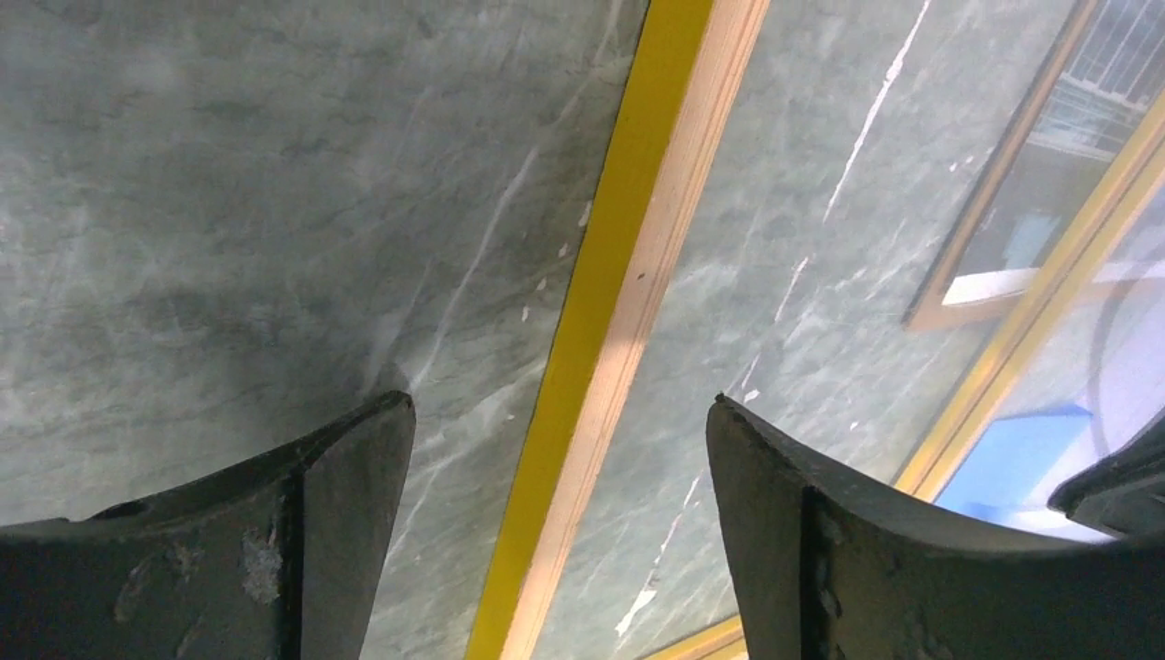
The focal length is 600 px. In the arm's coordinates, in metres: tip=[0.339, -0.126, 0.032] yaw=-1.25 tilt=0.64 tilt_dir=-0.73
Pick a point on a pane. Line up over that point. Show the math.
Pane: pixel (1106, 90)
Spot straight below the gripper: (514, 358)
Gap right in the picture ≈ 0.300 m
Gap up in the picture ≈ 0.043 m
Picture right, in the arm's axes = (cos(yaw), sin(yaw)) = (cos(-1.25), sin(-1.25)) = (0.315, -0.949)
Picture up, in the arm's axes = (-sin(yaw), cos(yaw)) = (0.949, 0.315)
Move = gap right × picture right + gap up × picture up = 0.300 × (0.315, -0.949) + 0.043 × (0.949, 0.315) = (0.135, -0.271) m
Goal = tip + move = (0.339, -0.126) + (0.135, -0.271) = (0.474, -0.397) m
Length of the move = √(0.135² + (-0.271)²) = 0.303 m
Lined up to begin with (within 0.02 m)? 0.303 ≥ 0.02, so no
